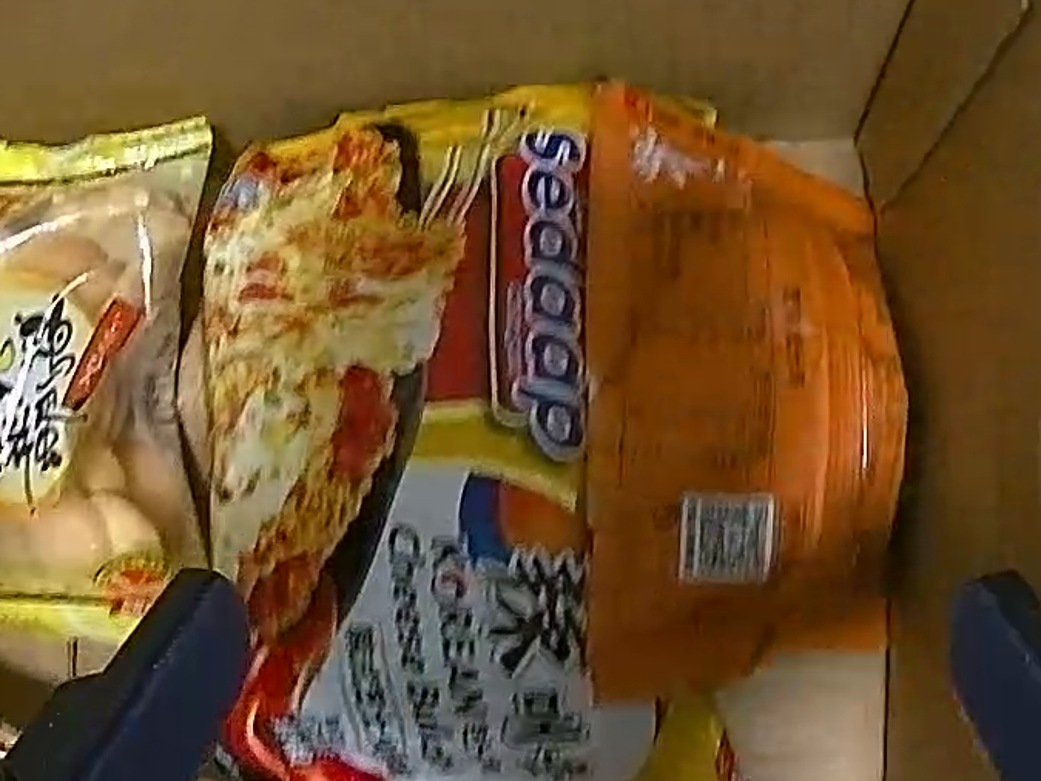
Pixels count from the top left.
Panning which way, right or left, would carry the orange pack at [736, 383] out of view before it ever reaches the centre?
left
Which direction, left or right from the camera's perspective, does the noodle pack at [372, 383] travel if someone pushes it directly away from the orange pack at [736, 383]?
left
